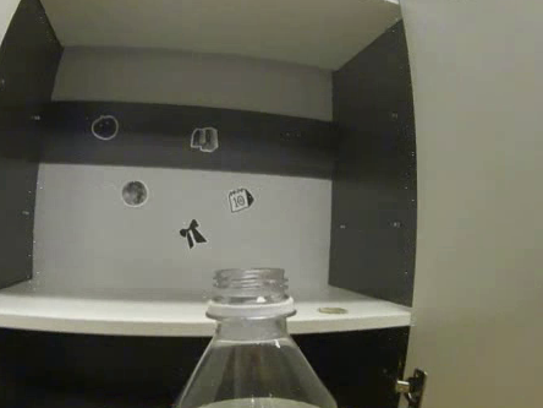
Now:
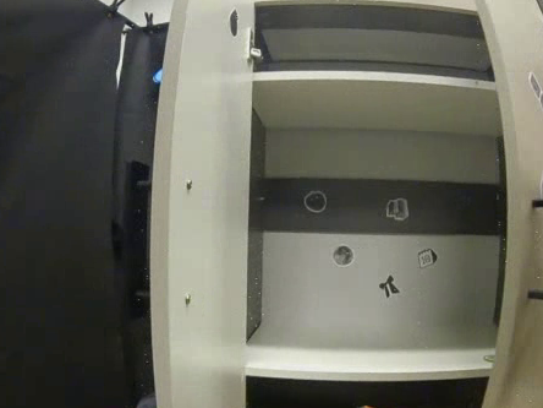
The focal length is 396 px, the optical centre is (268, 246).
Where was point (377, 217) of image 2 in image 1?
[179, 149]
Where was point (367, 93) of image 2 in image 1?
out of view
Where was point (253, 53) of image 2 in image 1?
out of view
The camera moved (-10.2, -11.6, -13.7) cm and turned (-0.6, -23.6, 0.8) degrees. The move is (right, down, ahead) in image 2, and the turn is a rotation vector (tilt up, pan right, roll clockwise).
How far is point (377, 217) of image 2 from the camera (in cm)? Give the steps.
In image 1: (179, 149)
Lens distortion: too large to triangulate
Estimated depth: about 72.5 cm
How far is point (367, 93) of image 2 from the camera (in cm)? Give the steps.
In image 1: out of view, so can't triangulate
Estimated depth: about 52.2 cm
